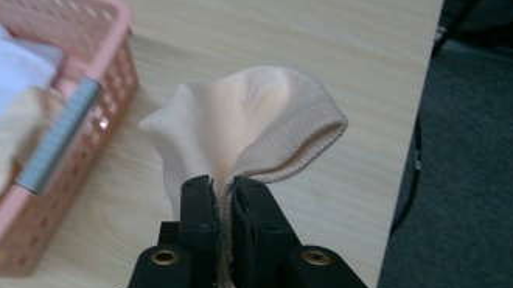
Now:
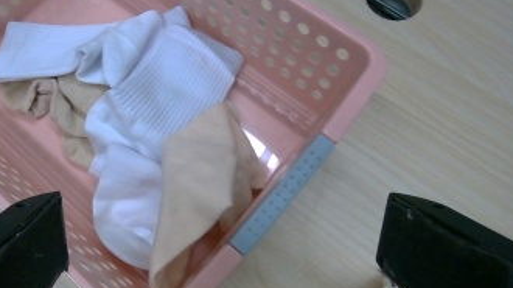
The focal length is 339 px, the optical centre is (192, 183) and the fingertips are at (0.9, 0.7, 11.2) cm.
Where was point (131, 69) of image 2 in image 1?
out of view
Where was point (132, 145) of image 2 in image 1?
out of view
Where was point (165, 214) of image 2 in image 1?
out of view
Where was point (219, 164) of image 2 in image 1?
[18, 129]
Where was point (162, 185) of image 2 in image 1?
out of view
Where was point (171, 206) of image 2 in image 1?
out of view
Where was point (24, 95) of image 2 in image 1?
out of view
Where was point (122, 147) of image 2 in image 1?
out of view
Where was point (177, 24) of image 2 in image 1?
out of view
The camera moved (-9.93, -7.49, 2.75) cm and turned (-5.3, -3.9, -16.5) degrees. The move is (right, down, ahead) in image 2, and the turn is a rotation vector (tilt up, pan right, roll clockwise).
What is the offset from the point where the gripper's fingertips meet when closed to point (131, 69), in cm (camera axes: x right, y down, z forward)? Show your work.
Same point in image 1: out of view, so can't triangulate
Depth ≈ 25.1 cm
Right of the camera = (x - centre x) × depth / focal length = (131 - 192) × 25.1 / 339 = -4.5 cm
Down from the camera = (y - centre y) × depth / focal length = (69 - 183) × 25.1 / 339 = -8.4 cm
Offset = (right, down, depth) - fingertips = (-4.5, -8.4, 25.1) - (0.9, 0.7, 11.2) = (-5.4, -9.1, 13.9) cm
Between the fingers? no
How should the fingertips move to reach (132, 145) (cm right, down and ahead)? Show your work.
Same point in image 1: out of view, so can't triangulate
Depth ≈ 24.5 cm
Right of the camera = (x - centre x) × depth / focal length = (132 - 192) × 24.5 / 339 = -4.3 cm
Down from the camera = (y - centre y) × depth / focal length = (145 - 183) × 24.5 / 339 = -2.7 cm
Offset = (right, down, depth) - fingertips = (-4.3, -2.7, 24.5) - (0.9, 0.7, 11.2) = (-5.2, -3.4, 13.3) cm
Between the fingers? no
